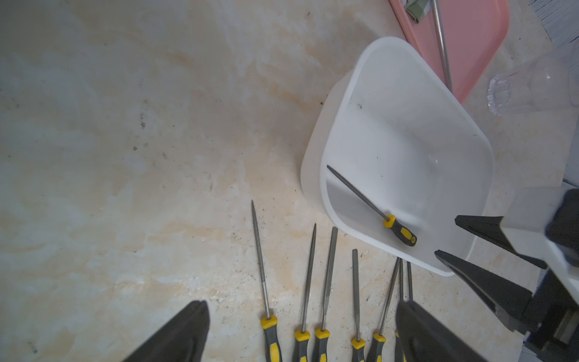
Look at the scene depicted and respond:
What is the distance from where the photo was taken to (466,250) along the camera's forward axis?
0.249 m

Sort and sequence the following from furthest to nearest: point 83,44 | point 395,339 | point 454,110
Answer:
point 395,339 > point 454,110 > point 83,44

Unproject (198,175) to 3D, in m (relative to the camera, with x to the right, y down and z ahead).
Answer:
(-0.083, -0.011, 0.175)

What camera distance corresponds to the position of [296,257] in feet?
0.728

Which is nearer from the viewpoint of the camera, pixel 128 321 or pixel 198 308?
pixel 198 308

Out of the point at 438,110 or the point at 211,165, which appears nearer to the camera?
the point at 211,165

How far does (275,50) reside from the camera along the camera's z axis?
0.631 ft

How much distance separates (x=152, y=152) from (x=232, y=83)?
0.282ft

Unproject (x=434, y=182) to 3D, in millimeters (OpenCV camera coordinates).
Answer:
(203, -11, 294)

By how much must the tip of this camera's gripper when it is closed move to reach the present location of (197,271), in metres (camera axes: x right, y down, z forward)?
(-0.088, 0.018, 0.085)

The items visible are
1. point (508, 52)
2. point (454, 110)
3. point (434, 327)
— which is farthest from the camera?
point (508, 52)

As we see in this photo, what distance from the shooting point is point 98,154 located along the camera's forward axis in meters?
0.146

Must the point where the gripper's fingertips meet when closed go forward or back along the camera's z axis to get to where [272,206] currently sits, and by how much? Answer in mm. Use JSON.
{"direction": "forward", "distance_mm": 109}

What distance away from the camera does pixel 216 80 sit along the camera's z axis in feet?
0.571

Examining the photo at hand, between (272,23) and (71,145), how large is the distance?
184 mm

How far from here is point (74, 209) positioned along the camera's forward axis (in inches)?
5.64

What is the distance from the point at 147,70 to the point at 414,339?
0.733ft

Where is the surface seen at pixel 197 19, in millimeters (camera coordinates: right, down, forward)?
(-79, -129, 164)

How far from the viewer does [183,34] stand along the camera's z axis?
16.1 cm

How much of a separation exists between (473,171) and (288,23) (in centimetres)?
27.4

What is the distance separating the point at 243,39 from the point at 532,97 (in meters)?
0.420

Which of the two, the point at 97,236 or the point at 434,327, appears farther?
the point at 97,236

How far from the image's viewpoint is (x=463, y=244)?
25.4 cm

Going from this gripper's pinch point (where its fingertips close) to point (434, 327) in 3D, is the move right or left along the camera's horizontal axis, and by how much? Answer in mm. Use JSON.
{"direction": "right", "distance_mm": 49}

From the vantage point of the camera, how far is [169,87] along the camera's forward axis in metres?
0.161

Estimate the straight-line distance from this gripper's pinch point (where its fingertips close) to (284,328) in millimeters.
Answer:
158

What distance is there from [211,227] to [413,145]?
268 mm
